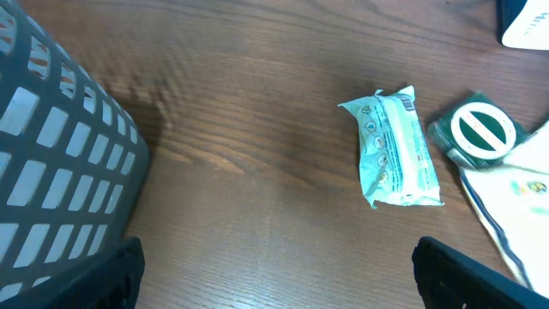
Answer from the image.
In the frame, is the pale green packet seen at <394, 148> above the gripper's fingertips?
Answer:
yes
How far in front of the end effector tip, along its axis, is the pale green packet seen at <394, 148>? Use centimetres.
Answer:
~16.2 cm
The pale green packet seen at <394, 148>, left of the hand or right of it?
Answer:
right
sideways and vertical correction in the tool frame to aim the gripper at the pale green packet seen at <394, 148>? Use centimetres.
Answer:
10.8 cm right, 3.5 cm down
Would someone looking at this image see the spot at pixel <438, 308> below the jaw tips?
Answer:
yes
